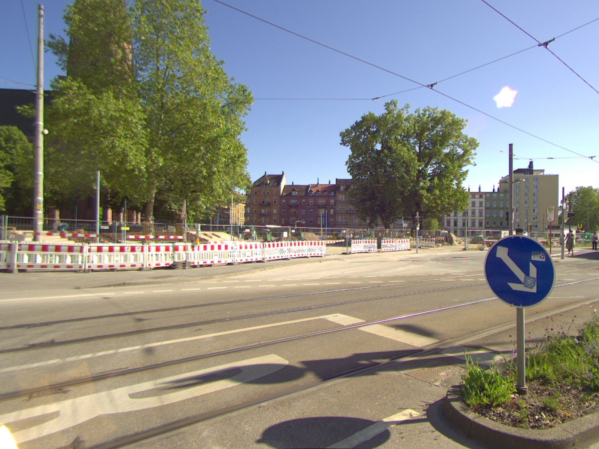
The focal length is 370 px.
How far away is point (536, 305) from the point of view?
7262mm

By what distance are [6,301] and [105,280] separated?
3221mm

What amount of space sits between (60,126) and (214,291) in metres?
21.0

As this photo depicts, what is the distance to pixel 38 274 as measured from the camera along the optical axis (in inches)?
509

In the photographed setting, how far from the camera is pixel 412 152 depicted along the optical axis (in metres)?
49.4

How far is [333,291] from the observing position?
8.81 m

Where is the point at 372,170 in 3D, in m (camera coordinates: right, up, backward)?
(11.91, 8.44, -58.87)

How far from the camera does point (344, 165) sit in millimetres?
61104

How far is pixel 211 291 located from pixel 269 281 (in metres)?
2.33

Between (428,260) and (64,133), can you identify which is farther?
(64,133)

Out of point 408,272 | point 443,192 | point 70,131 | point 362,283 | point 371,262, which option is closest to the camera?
point 362,283

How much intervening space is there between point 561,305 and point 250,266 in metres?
11.5

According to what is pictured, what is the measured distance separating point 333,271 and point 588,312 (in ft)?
28.3

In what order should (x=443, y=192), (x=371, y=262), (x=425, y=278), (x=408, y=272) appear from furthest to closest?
(x=443, y=192) > (x=371, y=262) > (x=408, y=272) > (x=425, y=278)

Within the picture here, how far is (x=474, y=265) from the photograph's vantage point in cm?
327

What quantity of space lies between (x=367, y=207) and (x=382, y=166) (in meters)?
11.5

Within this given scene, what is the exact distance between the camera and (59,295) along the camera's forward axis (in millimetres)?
8840

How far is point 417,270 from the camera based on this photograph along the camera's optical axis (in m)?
13.9

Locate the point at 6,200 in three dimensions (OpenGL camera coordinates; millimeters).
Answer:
(-47985, 3808, -64131)

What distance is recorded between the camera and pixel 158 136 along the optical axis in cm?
3257

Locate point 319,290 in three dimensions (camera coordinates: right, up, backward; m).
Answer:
(0.50, -1.56, -9.07)

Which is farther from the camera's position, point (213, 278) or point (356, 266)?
point (356, 266)

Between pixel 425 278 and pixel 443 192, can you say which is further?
pixel 443 192
